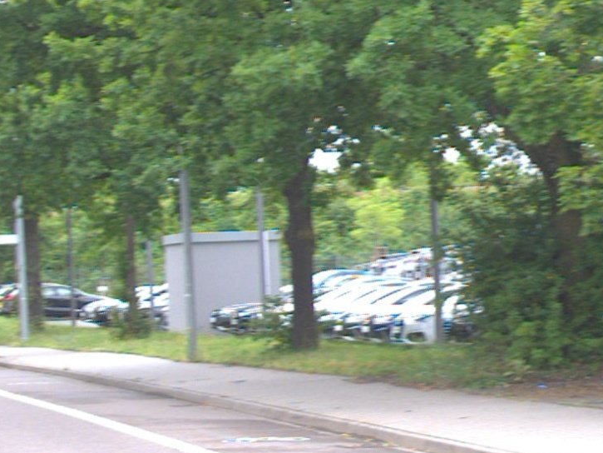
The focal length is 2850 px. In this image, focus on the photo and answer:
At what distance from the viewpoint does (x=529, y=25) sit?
1279 inches

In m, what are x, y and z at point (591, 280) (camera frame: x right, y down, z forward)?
(3.86, 0.71, 37.75)

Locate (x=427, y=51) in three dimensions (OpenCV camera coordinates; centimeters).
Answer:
(159, -219, 3590)

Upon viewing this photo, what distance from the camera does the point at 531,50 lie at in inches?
1186

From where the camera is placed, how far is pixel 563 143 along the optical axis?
32.6 m

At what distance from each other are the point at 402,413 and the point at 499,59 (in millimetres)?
4509

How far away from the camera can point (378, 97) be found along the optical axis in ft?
129

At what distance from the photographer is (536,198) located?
123 ft

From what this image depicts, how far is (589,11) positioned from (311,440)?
5778 millimetres

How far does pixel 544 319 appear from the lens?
37.0m

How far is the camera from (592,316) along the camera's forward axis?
3771 centimetres

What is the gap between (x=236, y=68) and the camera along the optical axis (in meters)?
39.6

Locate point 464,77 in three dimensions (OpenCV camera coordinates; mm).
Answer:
(1915, -1734, 33480)

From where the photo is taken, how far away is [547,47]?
30.4 metres
